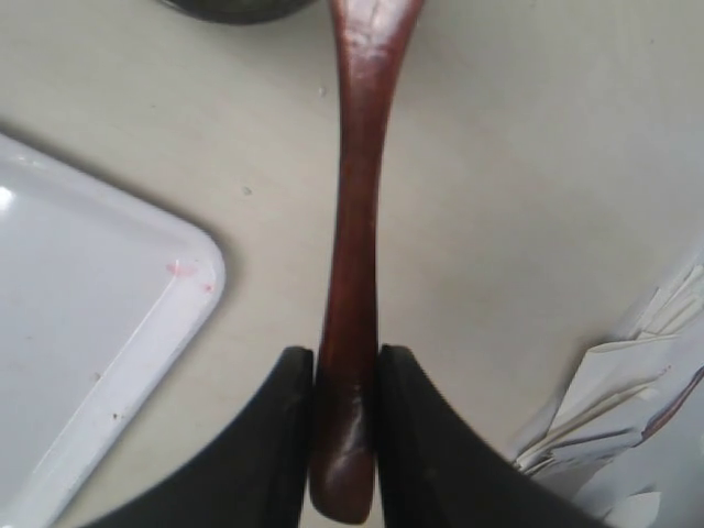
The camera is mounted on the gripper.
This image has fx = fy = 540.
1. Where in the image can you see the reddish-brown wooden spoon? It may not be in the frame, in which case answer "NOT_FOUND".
<359, 219>
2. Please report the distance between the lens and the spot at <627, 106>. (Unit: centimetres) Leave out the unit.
30.5
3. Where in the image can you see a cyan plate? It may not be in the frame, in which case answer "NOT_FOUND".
NOT_FOUND
